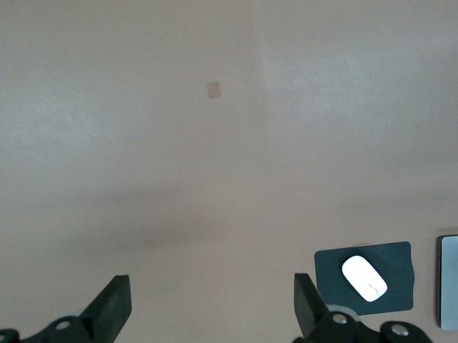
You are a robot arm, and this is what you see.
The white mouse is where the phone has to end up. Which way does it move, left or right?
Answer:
left
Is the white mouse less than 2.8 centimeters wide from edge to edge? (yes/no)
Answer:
no
